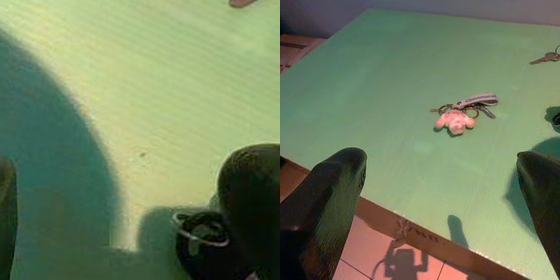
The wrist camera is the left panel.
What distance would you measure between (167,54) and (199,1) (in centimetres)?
2.2

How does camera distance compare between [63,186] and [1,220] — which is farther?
[63,186]

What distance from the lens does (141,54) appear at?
14.8 cm

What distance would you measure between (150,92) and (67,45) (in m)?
0.027

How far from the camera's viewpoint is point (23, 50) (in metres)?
0.143

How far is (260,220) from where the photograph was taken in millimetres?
91

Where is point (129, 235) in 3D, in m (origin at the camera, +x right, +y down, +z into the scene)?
(-0.003, 0.024, 0.128)

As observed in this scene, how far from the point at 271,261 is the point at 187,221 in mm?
42

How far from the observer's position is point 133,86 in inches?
5.64

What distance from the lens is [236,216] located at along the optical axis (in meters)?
0.099

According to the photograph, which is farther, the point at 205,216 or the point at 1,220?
the point at 205,216

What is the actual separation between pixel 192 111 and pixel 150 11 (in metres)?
0.034

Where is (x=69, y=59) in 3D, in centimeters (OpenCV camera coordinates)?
(-2.0, -2.3, 14.3)

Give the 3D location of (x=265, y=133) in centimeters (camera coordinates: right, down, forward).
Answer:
(3.4, -0.2, 14.5)

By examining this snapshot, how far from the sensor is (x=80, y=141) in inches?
5.39

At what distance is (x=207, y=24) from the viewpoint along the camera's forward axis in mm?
155

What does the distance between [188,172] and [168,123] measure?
0.015 meters

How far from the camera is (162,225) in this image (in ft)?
0.427

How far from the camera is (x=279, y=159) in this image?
0.294ft

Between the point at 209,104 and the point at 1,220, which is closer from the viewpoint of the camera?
the point at 1,220
